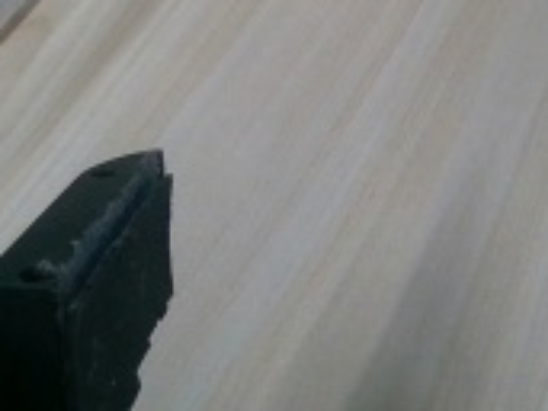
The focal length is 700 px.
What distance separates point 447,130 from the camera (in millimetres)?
173

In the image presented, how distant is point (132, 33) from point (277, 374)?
3.91 inches

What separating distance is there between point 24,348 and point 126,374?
0.02 metres

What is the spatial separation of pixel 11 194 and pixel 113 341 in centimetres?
9.8

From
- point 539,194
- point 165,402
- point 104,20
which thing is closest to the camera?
point 165,402

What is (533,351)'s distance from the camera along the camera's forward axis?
14.6 cm

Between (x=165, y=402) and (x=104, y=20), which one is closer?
(x=165, y=402)

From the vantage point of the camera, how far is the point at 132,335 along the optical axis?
0.278ft

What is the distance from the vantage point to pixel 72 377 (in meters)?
0.07

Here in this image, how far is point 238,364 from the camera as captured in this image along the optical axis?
147 mm

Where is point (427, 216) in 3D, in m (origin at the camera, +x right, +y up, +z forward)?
(0.036, -0.003, 0.162)

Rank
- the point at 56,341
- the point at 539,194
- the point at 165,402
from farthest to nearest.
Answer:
1. the point at 539,194
2. the point at 165,402
3. the point at 56,341

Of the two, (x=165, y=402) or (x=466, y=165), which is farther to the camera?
(x=466, y=165)

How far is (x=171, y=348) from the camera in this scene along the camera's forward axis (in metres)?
0.15

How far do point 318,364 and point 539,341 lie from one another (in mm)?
48

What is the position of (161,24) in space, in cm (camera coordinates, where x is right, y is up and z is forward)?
(-3.0, 5.0, 19.0)

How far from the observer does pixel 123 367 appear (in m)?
0.08

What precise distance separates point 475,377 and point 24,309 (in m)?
0.10

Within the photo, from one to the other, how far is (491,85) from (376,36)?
0.112 ft

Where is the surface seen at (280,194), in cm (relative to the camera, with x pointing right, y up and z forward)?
(0.2, 0.3, 16.5)

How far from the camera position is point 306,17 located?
7.51 inches

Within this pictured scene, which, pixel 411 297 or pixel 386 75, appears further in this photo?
pixel 386 75

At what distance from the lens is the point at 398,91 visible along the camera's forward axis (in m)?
0.18
